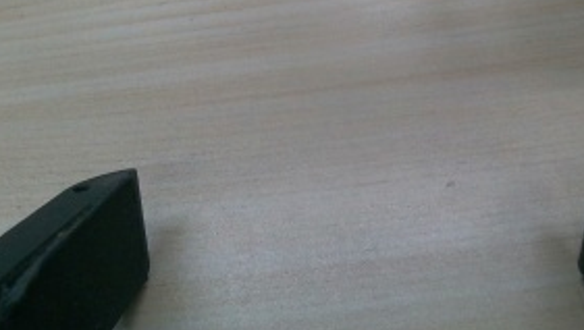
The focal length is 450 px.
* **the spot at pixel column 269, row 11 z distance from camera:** 13.1 cm
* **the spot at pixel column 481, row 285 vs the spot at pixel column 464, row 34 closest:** The spot at pixel column 481, row 285
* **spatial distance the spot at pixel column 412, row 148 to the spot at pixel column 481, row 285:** 3.5 cm
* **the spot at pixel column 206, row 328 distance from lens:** 9.3 cm
